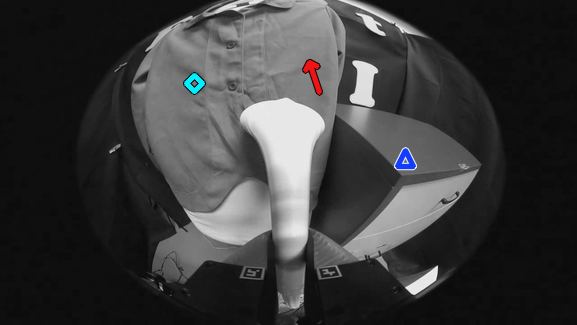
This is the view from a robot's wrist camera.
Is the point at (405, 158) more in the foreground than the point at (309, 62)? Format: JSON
{"estimate": true}
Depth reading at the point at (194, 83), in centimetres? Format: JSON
{"estimate_cm": 16.3}
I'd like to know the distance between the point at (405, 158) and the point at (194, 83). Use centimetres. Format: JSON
{"estimate_cm": 32.6}
